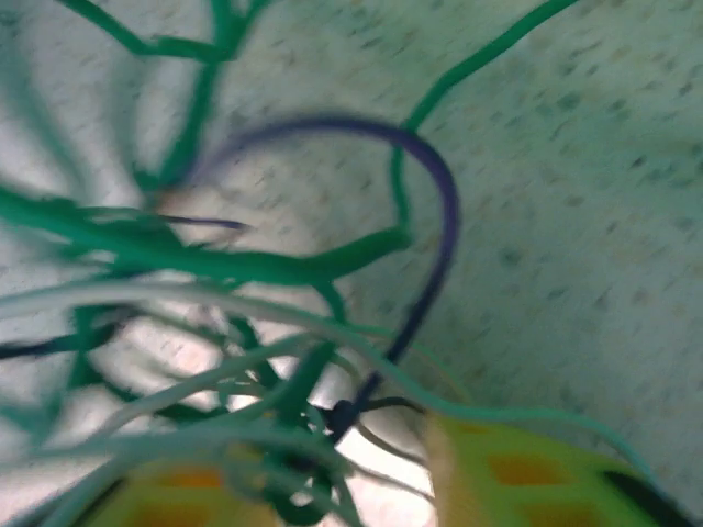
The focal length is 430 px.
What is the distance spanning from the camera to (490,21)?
0.095 meters

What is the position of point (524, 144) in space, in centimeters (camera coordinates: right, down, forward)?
(3.8, -2.7, 9.4)

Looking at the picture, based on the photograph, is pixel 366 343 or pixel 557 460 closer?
pixel 557 460

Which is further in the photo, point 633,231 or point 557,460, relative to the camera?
point 633,231

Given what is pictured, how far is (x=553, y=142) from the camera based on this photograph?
0.302 ft

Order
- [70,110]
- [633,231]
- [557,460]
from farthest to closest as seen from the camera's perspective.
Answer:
[70,110] → [633,231] → [557,460]

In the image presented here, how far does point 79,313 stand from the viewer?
5.57 inches

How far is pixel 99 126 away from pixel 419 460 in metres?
0.138

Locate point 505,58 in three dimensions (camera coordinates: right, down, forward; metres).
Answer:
(0.034, -0.046, 0.094)

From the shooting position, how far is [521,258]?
96 millimetres

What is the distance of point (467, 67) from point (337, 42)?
0.110ft

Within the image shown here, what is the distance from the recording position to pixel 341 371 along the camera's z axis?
4.41 inches

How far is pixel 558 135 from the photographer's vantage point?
9.2 cm

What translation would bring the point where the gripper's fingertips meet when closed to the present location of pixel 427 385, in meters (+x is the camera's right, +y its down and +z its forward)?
(0.017, -0.006, 0.012)

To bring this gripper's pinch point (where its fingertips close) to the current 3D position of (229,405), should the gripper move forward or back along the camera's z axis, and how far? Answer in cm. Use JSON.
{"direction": "forward", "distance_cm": 2.2}

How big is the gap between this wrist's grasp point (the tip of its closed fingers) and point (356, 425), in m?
0.019

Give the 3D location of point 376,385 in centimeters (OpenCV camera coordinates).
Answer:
(0.6, 2.9, 10.7)

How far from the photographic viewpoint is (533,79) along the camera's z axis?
93mm

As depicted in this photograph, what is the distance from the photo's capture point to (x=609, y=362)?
3.57 inches

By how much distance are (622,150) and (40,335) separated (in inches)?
7.32

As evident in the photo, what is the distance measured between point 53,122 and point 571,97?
0.158 metres

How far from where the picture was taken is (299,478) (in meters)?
0.069

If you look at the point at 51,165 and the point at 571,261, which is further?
the point at 51,165

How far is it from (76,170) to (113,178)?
17 mm

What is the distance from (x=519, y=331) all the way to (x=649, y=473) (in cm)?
3.9

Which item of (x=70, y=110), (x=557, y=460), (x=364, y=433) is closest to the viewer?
(x=557, y=460)

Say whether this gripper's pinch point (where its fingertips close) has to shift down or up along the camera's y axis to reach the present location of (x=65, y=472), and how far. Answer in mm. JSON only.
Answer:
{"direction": "down", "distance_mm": 39}
